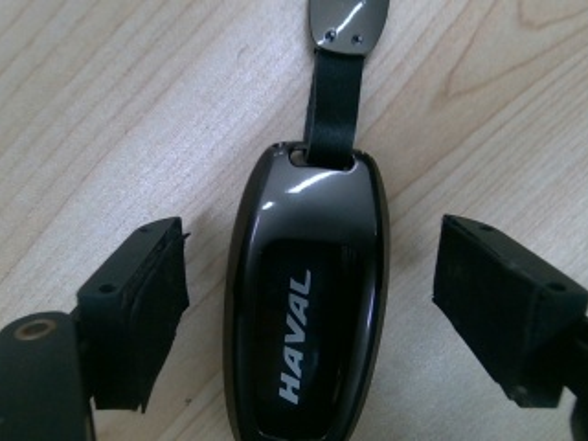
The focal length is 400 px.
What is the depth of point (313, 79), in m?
0.104
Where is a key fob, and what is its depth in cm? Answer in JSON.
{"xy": [309, 250], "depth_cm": 10.1}
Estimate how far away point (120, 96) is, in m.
0.111
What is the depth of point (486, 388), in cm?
11.9
